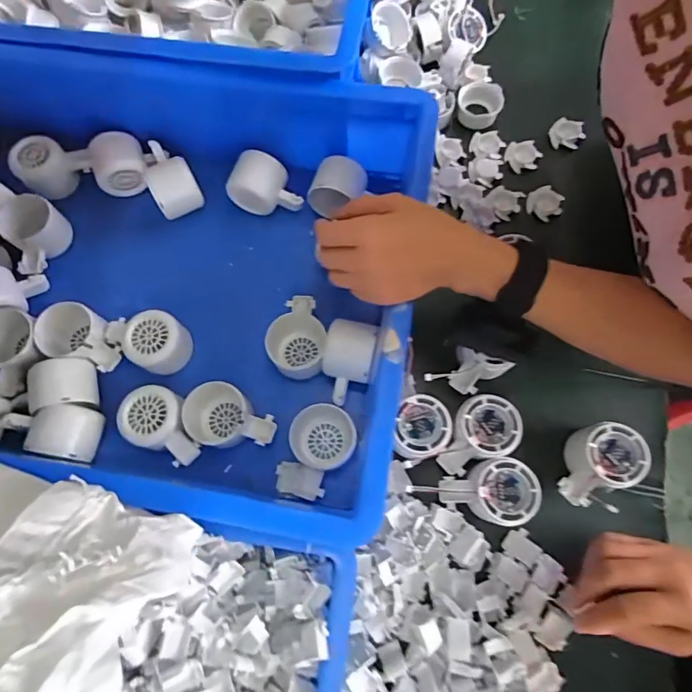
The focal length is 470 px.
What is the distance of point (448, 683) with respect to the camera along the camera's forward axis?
39.2cm

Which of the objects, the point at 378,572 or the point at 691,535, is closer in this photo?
the point at 378,572

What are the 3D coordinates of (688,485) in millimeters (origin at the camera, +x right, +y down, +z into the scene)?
(824, 336, 1124)

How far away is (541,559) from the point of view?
1.433ft

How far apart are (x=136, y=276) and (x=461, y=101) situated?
44.7 centimetres

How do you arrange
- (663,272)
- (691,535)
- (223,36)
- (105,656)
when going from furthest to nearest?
(691,535)
(223,36)
(663,272)
(105,656)

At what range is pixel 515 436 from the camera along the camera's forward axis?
43.0 centimetres

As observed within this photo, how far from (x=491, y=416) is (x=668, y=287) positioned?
0.625 feet

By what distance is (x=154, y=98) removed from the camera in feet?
1.592

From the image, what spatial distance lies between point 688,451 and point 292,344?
114.0 cm

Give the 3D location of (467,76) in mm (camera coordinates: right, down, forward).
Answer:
(156, -347, 601)

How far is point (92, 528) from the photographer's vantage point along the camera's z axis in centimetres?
29.1

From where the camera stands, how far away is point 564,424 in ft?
1.578

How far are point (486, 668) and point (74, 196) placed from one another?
650 mm

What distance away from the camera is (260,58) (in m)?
0.454

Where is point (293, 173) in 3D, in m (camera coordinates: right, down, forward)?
(-0.063, -0.207, 0.559)

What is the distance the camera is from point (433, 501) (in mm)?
454

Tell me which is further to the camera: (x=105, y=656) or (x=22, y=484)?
(x=22, y=484)

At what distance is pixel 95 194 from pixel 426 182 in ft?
1.279

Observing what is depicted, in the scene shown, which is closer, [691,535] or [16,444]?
[16,444]

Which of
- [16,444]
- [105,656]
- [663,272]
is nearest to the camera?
[105,656]

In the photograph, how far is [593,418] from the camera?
1.576 ft

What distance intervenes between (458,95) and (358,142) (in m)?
0.173
